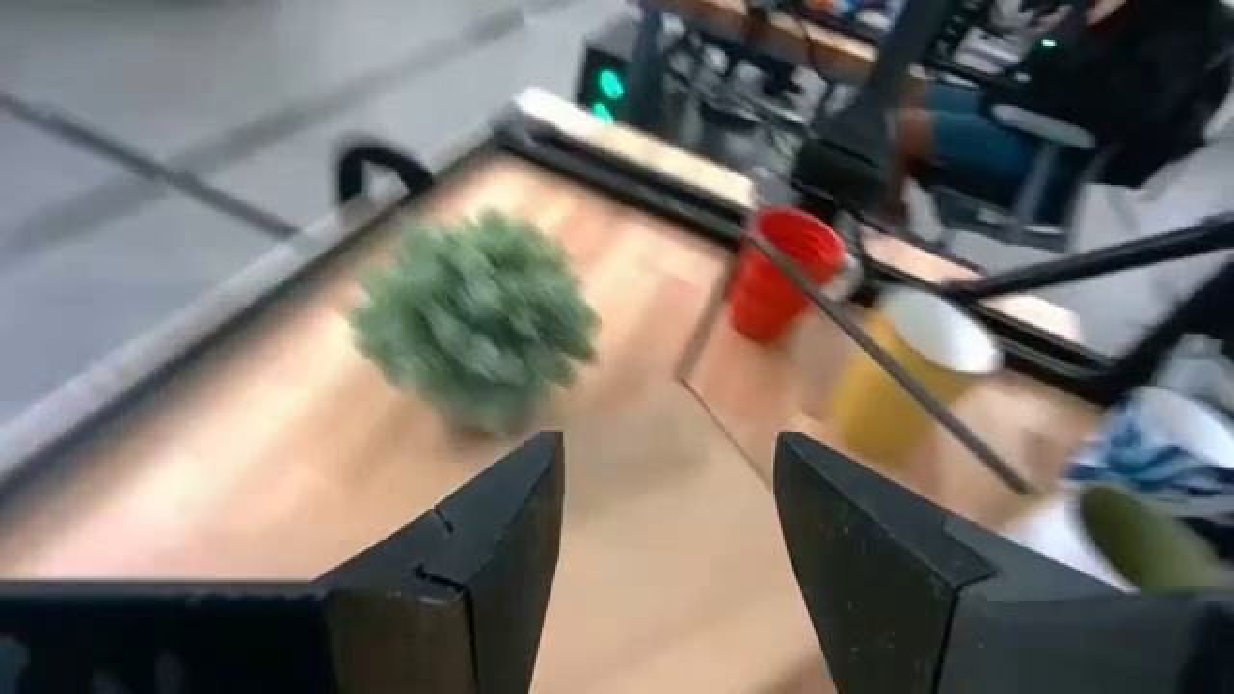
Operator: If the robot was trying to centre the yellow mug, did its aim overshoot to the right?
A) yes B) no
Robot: B
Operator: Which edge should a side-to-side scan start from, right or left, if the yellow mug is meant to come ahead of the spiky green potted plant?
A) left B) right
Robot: B
